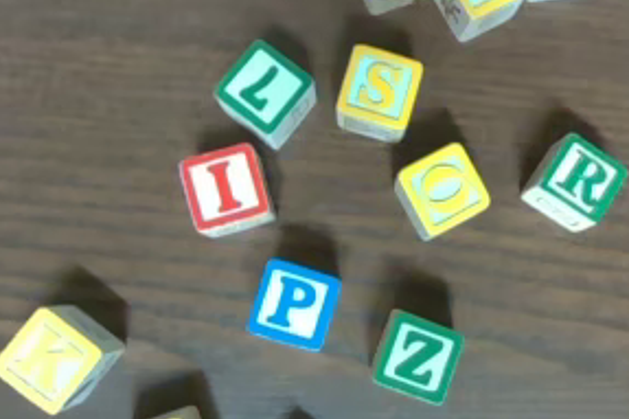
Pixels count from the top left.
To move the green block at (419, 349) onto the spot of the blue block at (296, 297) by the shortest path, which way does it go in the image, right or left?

Left.

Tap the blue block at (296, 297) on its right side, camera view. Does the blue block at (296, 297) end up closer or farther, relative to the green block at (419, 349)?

Farther.

